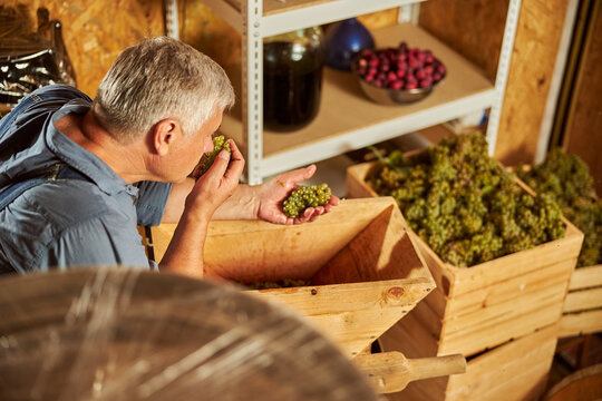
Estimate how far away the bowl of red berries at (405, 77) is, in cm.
233.8
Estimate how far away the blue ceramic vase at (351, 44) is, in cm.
250.4
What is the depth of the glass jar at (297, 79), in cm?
210.9
